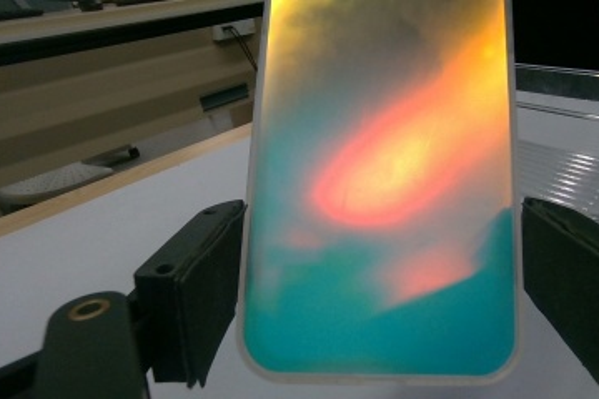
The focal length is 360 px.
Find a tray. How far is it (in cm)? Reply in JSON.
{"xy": [584, 135], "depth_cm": 24.7}
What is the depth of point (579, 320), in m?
0.074
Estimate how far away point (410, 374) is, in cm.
8.3
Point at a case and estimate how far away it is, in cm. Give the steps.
Location: (378, 190)
Edges: (248, 192), (511, 192)
Size in pixels = 511 - 248 = 263 px
Physical size ≈ 6.6 cm
Depth = focal length · physical size / size in pixels = 360 · 6.6 / 263 = 9.0 cm
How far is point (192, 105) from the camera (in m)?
1.381
